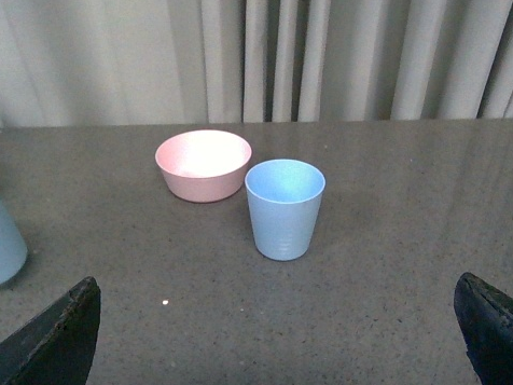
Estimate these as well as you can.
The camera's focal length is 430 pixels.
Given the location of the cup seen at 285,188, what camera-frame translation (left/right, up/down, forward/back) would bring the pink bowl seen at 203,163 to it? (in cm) right 9.9, down 3.5 and back 14.2
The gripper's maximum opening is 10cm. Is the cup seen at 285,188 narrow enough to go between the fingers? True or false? True
